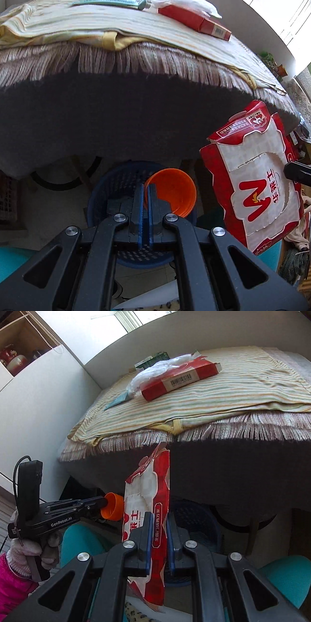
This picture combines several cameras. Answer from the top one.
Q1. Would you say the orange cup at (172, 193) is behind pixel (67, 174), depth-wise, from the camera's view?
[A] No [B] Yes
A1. A

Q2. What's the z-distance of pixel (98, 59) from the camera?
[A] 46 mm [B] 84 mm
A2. B

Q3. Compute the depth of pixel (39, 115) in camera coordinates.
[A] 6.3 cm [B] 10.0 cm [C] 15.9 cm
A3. B

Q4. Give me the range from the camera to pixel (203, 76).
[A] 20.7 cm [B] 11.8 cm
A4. B

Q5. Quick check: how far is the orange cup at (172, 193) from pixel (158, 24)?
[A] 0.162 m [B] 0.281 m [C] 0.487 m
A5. A

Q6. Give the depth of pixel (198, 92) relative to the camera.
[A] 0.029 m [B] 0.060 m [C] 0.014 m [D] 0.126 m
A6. D

